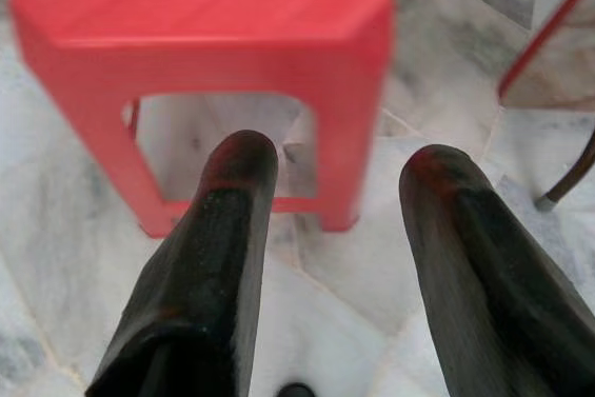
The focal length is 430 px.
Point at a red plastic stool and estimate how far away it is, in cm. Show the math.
Pixel: (129, 10)
Edge pixels: (28, 65), (387, 65)
Apparent size = 387 - 28 = 359 px
Actual size ≈ 24.7 cm
Depth = focal length × actual size / apparent size = 430 × 24.7 / 359 = 29.6 cm
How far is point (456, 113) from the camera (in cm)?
79.7
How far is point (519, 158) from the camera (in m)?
0.763
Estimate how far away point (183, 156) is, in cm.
72.6
